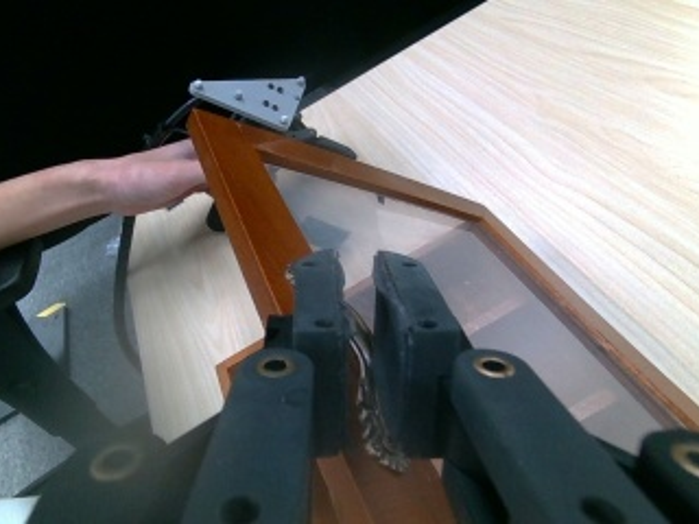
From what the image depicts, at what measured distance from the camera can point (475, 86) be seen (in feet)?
1.58

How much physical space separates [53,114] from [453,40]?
501 mm

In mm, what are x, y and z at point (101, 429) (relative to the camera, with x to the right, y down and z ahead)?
(-310, 209, 569)

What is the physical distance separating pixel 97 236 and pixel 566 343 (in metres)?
1.84

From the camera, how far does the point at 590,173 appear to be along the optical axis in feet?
1.24

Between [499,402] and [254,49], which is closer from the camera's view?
[499,402]

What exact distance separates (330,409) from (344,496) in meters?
0.02

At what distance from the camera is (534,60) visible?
18.80 inches

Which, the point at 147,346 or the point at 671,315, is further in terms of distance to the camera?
the point at 147,346

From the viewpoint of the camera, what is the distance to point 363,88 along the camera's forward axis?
21.35 inches

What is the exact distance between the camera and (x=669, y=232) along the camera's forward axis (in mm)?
329

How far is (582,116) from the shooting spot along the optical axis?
0.41m

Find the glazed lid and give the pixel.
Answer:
(376, 230)

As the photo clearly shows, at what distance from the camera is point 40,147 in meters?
0.60

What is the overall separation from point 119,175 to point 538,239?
0.33 m

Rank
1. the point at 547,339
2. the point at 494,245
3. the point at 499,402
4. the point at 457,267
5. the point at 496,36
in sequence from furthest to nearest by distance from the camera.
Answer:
1. the point at 496,36
2. the point at 494,245
3. the point at 457,267
4. the point at 547,339
5. the point at 499,402

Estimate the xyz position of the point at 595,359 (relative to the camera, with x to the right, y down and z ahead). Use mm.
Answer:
(130, 52, 261)

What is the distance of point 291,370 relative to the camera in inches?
2.82
